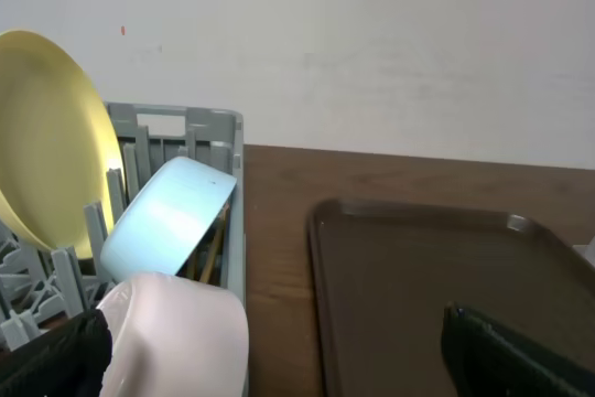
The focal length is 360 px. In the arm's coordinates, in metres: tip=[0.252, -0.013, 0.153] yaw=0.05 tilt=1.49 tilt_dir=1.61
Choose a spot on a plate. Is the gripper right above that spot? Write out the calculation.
Plate: pixel (31, 145)
Going straight down, the gripper lands: below the picture
Offset right in the picture ≈ -0.186 m
Offset up in the picture ≈ 0.200 m
Picture right, in the arm's axes = (cos(yaw), sin(yaw)) = (cos(0.05), sin(0.05)) = (0.999, 0.050)
Picture up, in the arm's axes = (-sin(yaw), cos(yaw)) = (-0.050, 0.999)
Move = offset right × picture right + offset up × picture up = -0.186 × (0.999, 0.050) + 0.200 × (-0.050, 0.999) = (-0.196, 0.191) m
Goal = tip + move = (0.252, -0.013) + (-0.196, 0.191) = (0.056, 0.178) m
Distance to move = √((-0.196)² + 0.191²) = 0.274 m
Lined up (within 0.02 m)? 0.274 ≥ 0.02, so no
